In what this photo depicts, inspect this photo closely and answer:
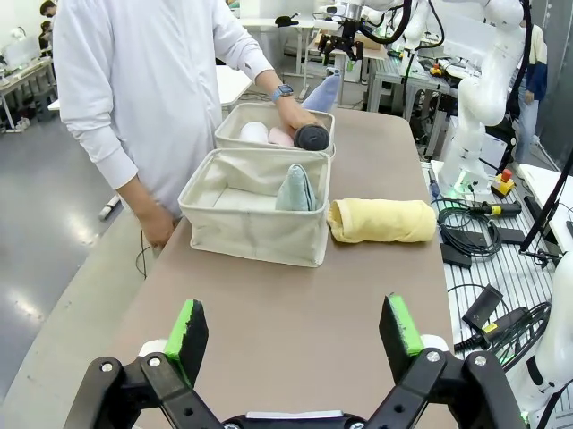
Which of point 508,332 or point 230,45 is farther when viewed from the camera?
point 230,45

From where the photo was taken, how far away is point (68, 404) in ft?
3.503

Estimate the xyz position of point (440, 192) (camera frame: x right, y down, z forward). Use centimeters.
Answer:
(54.5, -9.1, 105.1)

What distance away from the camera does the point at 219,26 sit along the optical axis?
0.767 meters

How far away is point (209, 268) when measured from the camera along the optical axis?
0.626m

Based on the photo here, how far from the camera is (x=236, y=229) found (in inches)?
23.49

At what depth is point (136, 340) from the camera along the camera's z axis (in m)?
0.499

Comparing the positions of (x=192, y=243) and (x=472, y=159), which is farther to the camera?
(x=472, y=159)

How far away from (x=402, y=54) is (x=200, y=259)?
104.65 inches

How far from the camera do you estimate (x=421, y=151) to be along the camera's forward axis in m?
2.578

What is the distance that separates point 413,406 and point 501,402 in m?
0.029

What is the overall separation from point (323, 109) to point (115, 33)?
0.680 meters

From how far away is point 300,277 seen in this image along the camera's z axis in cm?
61.4

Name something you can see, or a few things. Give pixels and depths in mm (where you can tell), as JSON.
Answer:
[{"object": "table", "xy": [394, 295]}, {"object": "yellow roll", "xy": [380, 222], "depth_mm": 647}]

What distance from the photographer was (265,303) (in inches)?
22.42

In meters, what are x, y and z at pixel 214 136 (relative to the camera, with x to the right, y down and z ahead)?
(-0.186, -0.216, 0.821)

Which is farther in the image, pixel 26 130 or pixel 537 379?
pixel 26 130

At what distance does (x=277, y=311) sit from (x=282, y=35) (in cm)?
469.2
